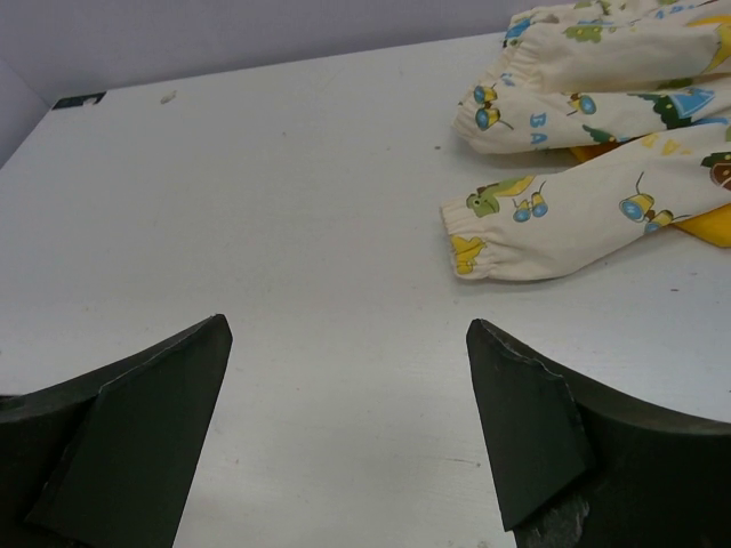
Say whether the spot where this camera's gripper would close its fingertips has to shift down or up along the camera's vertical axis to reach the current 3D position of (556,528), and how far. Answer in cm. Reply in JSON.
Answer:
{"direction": "down", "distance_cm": 3.0}

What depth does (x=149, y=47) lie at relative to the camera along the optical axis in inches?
27.67

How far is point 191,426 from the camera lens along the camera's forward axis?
0.120 metres

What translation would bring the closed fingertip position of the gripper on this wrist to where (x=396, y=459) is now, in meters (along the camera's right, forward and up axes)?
(0.029, 0.172, -0.112)

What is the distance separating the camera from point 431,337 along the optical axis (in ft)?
1.208

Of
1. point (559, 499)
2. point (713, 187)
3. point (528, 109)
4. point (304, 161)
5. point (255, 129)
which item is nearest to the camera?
point (559, 499)

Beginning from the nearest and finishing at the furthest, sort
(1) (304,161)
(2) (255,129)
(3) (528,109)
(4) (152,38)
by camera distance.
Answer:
(3) (528,109) < (1) (304,161) < (2) (255,129) < (4) (152,38)

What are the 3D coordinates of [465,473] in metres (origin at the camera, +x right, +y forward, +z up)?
(0.068, 0.305, -0.132)

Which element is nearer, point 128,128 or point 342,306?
point 342,306

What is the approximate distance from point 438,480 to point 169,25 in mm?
721

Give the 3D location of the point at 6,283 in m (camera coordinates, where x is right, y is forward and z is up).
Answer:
(-0.446, 0.548, -0.003)

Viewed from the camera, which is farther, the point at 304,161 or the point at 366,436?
the point at 304,161

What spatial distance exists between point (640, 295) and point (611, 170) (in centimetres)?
10.0

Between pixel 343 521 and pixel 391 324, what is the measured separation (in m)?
0.154

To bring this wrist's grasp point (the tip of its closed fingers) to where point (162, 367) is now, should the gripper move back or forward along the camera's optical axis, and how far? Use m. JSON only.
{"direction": "back", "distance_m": 0.046}

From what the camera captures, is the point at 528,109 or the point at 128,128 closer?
the point at 528,109

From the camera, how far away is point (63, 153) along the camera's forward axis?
0.696 meters

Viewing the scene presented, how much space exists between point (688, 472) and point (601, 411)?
25 mm

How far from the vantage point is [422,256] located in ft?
1.364

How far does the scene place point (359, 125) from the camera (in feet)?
1.803

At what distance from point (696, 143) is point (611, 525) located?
381mm

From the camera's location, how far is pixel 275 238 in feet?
1.564

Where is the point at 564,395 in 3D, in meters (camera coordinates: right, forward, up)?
(0.038, 0.084, -0.022)

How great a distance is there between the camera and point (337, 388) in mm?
363

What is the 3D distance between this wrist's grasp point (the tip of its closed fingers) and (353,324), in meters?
0.244

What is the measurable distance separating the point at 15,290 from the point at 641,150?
681 millimetres

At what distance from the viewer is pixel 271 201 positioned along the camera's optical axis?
511 millimetres
